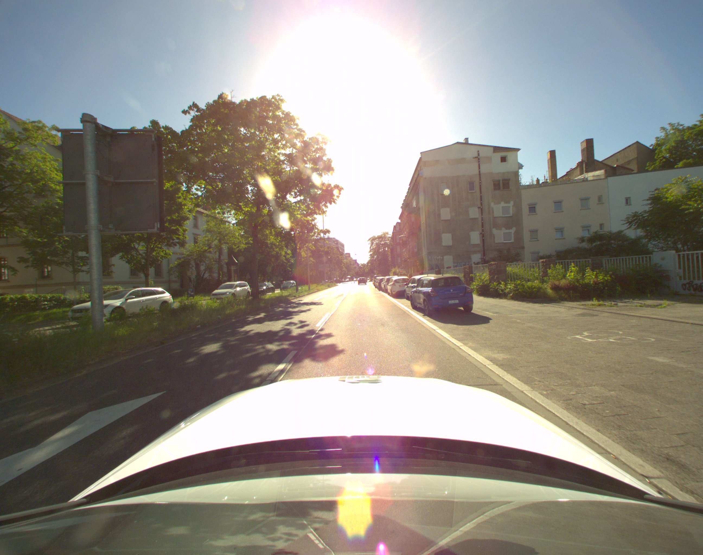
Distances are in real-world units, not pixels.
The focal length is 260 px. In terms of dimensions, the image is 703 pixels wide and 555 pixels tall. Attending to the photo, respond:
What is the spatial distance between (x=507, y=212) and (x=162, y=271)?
48.0m

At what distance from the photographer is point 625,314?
712cm

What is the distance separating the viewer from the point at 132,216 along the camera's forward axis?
701 centimetres

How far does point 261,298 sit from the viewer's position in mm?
15572

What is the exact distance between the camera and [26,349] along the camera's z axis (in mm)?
4279

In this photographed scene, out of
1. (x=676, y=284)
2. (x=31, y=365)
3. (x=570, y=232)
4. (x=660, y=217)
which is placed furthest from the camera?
(x=570, y=232)

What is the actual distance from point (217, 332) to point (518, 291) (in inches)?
476

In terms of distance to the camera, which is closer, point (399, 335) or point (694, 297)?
point (399, 335)

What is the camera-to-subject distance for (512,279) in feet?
46.7

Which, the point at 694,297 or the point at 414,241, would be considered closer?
the point at 694,297

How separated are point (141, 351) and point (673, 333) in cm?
1108

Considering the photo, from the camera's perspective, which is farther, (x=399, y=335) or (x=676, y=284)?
(x=676, y=284)

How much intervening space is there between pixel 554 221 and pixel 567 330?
124ft

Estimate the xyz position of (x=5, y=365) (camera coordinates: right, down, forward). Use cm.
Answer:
(-525, 133, 394)

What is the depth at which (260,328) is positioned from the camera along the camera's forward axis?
8201 millimetres

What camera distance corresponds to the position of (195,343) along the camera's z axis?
6413mm

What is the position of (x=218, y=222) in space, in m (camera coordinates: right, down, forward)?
(-16.90, -6.42, 32.24)

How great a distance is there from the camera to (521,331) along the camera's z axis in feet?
20.8

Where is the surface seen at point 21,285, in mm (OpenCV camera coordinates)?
(-32737, 902, 25699)

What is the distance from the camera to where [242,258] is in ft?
162

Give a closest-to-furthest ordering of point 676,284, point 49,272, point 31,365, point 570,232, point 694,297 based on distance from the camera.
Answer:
point 31,365
point 694,297
point 676,284
point 49,272
point 570,232

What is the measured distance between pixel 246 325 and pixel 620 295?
47.2ft

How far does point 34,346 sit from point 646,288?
1795 centimetres
